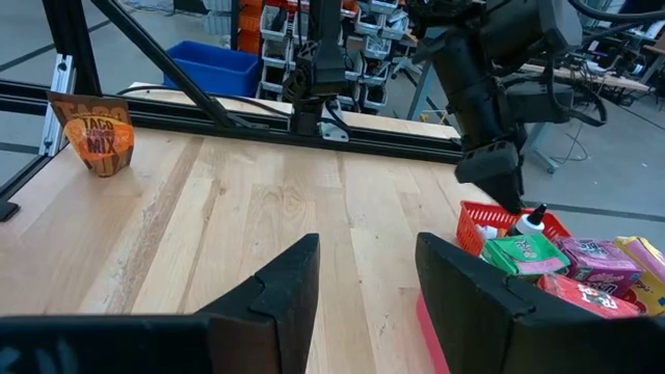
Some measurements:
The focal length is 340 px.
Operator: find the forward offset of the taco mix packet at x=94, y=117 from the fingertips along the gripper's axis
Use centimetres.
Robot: 31.8
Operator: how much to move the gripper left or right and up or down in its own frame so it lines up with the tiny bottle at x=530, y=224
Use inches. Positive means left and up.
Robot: -8.6, -4.8
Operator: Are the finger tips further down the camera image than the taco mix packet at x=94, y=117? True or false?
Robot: true
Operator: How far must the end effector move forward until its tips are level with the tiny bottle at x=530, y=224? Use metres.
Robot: 0.258
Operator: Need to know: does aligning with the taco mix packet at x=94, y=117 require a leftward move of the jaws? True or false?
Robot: true
